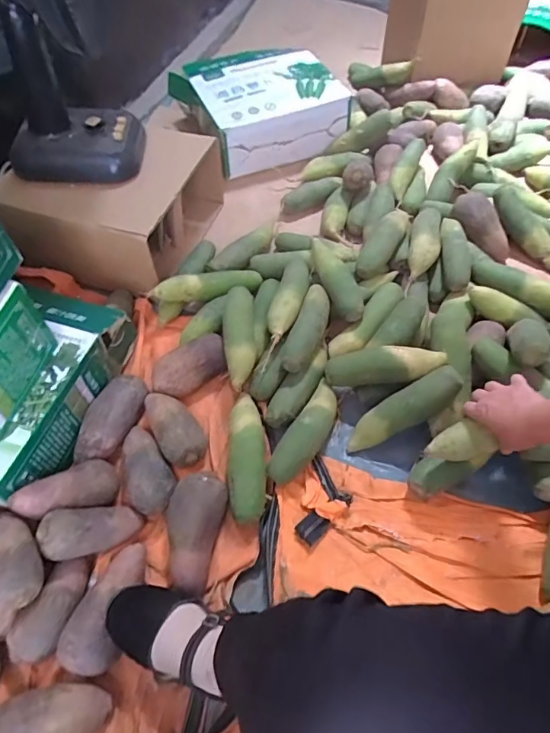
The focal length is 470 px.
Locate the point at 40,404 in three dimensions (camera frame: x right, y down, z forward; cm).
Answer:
(-34.1, 5.5, 68.1)

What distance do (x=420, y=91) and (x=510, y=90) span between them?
0.252m

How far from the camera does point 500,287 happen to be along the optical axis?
0.873 metres

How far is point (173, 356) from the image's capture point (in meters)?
0.806

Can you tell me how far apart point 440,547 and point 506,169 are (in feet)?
3.217

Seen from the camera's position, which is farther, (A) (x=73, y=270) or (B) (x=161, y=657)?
(A) (x=73, y=270)

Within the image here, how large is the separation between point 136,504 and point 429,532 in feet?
1.437

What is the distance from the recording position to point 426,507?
28.44 inches

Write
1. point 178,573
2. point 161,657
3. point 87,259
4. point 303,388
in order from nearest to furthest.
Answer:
1. point 161,657
2. point 178,573
3. point 303,388
4. point 87,259

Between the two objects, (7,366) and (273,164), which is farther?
(273,164)

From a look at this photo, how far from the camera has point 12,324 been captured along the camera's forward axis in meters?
0.627

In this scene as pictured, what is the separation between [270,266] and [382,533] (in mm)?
567

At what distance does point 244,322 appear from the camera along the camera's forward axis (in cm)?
84.0

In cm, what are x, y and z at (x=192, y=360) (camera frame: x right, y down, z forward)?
(-14.4, -1.1, 81.7)

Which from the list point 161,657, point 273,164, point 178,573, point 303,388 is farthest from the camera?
point 273,164

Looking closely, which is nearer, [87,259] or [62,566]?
[62,566]

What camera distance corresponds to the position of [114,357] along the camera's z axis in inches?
34.16

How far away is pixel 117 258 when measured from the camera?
0.914 m

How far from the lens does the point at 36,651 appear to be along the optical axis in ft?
1.888

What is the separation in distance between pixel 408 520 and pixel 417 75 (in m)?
1.318

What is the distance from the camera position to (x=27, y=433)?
657 millimetres

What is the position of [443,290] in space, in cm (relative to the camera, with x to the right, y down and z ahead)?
(34.6, -15.5, 95.9)

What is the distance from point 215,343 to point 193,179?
0.523 m
